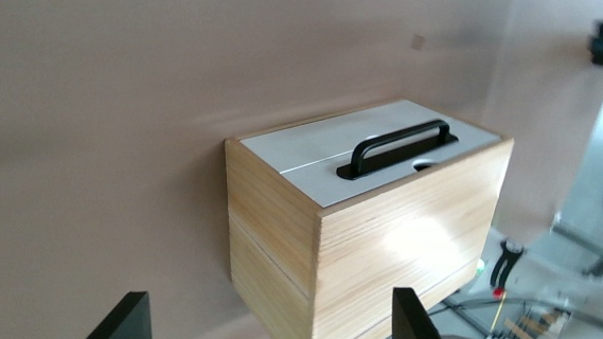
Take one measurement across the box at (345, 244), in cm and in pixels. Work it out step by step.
Physical span ≈ 40.3 cm
Opposite edges: (231, 269), (493, 212)
Span in pixels = √((493 - 231)² + (269 - 212)²) = 268 px
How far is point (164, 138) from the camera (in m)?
0.490
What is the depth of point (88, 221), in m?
0.472
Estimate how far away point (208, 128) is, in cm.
52.0
